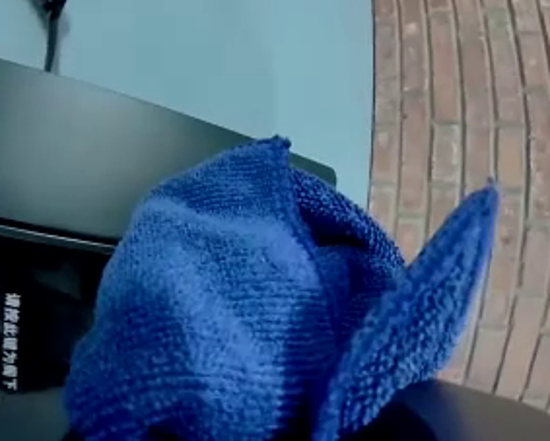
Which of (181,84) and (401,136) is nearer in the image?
(181,84)

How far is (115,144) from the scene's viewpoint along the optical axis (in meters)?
0.081

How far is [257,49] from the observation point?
0.228 m

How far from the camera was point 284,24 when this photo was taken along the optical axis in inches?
10.26

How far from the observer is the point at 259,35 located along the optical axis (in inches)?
9.00

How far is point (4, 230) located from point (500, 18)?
74.8cm

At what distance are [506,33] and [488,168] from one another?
272mm

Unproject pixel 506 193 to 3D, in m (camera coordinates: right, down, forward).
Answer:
(0.410, -0.042, 0.449)

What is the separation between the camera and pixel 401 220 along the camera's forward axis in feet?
1.794

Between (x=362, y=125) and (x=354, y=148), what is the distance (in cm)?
6.3

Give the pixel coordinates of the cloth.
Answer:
[257,325]

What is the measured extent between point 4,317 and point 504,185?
2.055 feet

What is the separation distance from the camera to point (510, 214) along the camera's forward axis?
44.7 cm

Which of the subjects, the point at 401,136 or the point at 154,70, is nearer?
the point at 154,70

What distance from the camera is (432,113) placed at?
510mm

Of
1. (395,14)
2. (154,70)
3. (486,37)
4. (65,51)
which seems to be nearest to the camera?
(65,51)

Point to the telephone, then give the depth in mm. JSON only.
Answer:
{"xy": [4, 169], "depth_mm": 63}

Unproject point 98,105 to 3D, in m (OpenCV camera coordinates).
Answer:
(-0.054, -0.035, 0.077)

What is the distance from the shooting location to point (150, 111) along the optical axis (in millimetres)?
87
